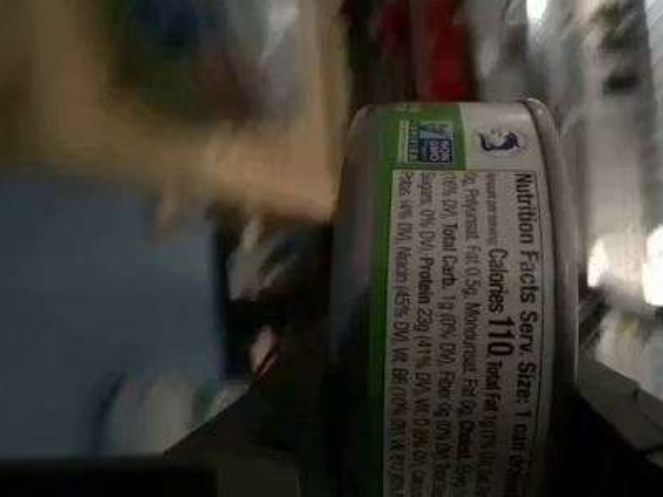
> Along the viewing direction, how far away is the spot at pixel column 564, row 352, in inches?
2.7 in
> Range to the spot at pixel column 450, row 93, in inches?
146.1 in
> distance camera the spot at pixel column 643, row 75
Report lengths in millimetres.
3660 mm
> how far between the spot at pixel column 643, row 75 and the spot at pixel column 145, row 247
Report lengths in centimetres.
417.1 cm
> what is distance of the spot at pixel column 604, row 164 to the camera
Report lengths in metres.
3.910 m
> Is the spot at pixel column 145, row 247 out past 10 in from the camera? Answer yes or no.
yes
